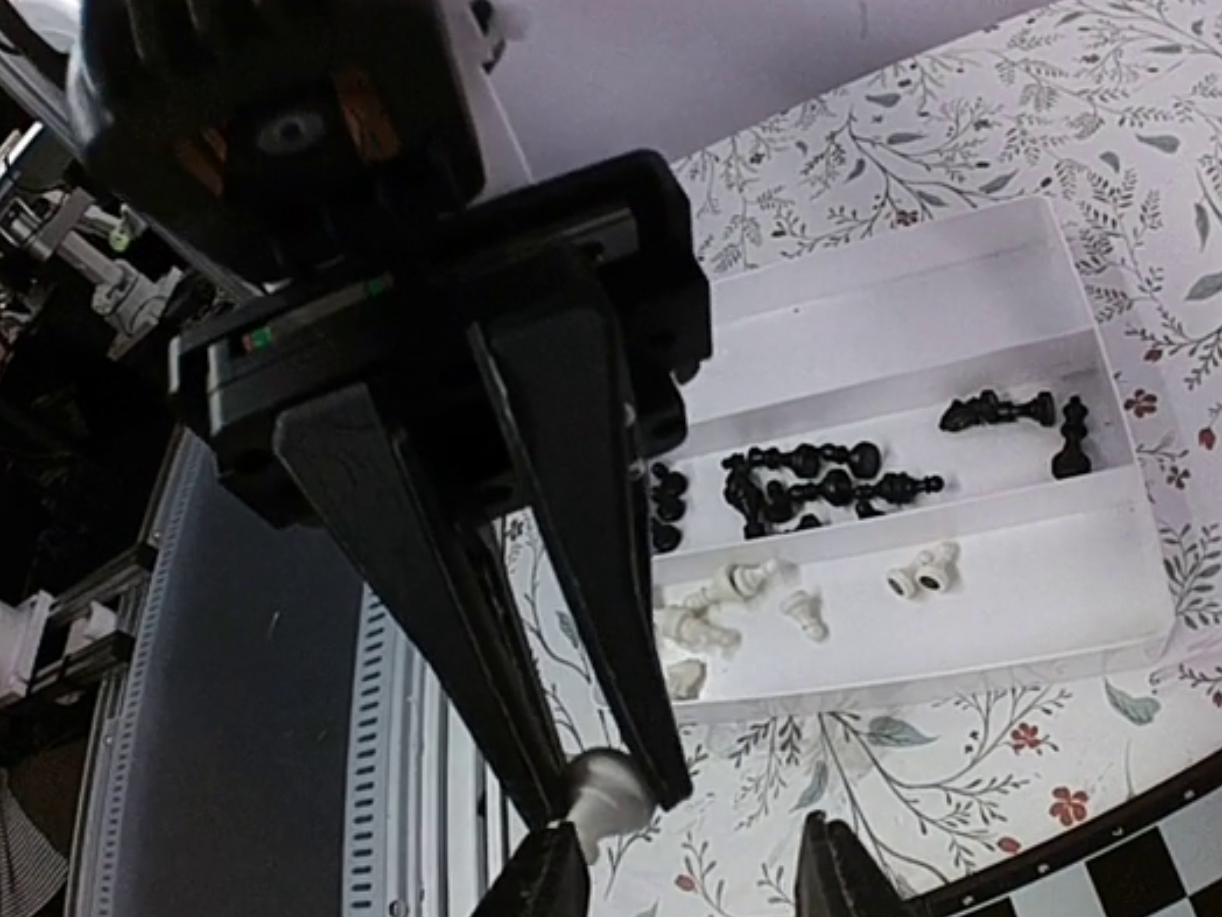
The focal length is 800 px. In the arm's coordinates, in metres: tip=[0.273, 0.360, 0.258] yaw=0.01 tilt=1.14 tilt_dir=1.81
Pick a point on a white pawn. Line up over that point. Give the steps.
White pawn: at (933, 570)
Spot straight below the gripper: (950, 908)
Offset right in the image: about 0.014 m (as if seen from straight overhead; perspective puts the point's pixel left of the landing spot)
Offset up in the image: about 0.152 m
Image right, in the arm's axes = (cos(yaw), sin(yaw)) = (cos(0.01), sin(0.01)) = (1.000, 0.010)
Image up, in the arm's axes = (-sin(yaw), cos(yaw)) = (-0.010, 1.000)
Move = offset right * image right + offset up * image up = 0.014 * (1.000, 0.010) + 0.152 * (-0.010, 1.000) = (0.012, 0.152) m
Target = tip + move = (0.273, 0.360) + (0.012, 0.152) = (0.285, 0.512) m
Distance to move = sqrt(0.012^2 + 0.152^2) = 0.152 m
Already lined up (within 0.02 m)? 0.152 >= 0.02, so no
